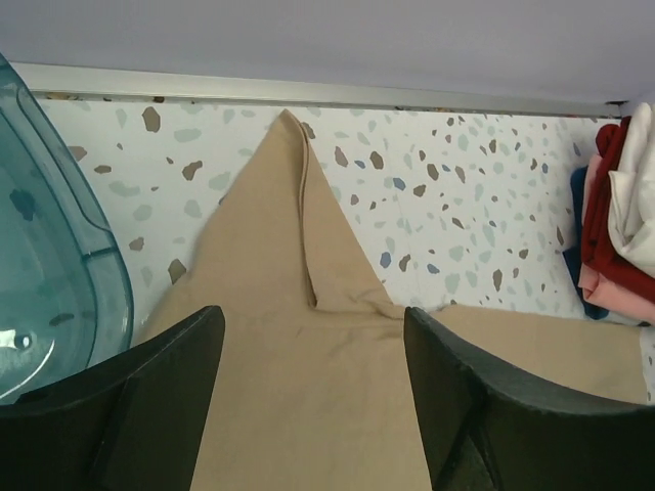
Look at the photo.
Operator: Say how far the point at 338,228 is from the point at 214,411.
Options: 33.7 cm | 17.7 cm | 9.3 cm
Robot: 17.7 cm
Operator: Quick sanity check: the point at 253,150 more than 60 cm out from the camera?
Options: No | Yes
Robot: No
Operator: Quick one: the point at 382,97 nearer the lens than the point at 367,477?
Options: Yes | No
Robot: No
Operator: Along the viewing direction, how far away is the point at 523,446?
Options: 9.3 cm | 5.9 cm | 14.5 cm | 22.7 cm
Robot: 5.9 cm
